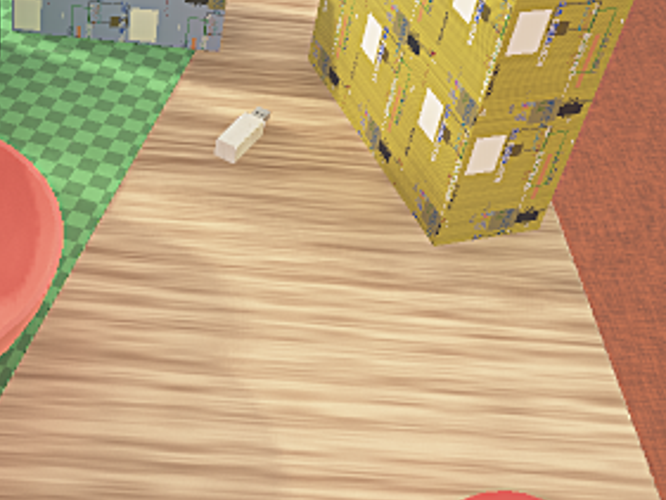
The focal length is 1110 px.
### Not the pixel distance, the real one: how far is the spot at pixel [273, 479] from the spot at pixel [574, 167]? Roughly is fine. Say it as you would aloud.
sixty-nine inches

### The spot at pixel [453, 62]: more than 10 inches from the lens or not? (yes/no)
yes

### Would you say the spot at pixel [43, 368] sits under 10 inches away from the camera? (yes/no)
no

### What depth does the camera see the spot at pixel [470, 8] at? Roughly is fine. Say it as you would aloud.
twenty inches

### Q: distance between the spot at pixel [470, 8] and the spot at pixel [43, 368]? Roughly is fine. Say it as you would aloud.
ten inches

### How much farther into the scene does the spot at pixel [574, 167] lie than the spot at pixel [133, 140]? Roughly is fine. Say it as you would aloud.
sixty inches

